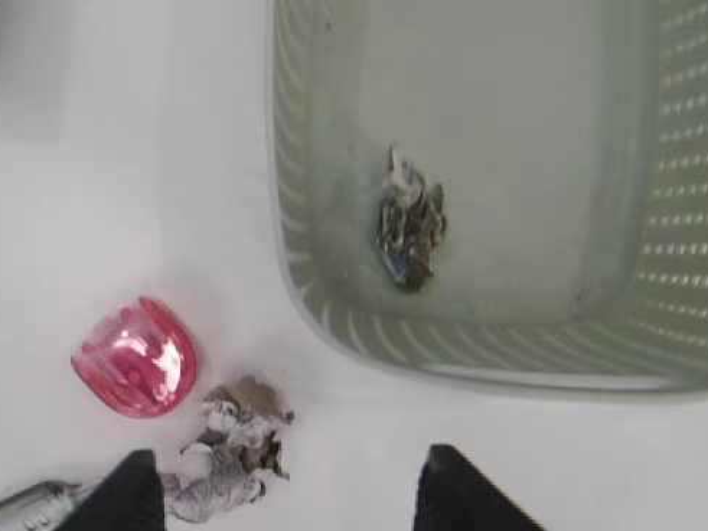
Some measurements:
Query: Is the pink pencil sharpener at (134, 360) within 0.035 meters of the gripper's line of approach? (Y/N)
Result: N
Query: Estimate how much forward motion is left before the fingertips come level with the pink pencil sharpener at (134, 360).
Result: approximately 12.4 centimeters
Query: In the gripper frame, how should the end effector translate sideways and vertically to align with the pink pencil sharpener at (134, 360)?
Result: 5.1 centimeters to the left, 4.3 centimeters down
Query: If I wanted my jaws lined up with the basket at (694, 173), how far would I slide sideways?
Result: 14.3 centimeters to the right
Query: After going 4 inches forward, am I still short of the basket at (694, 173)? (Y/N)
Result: Y
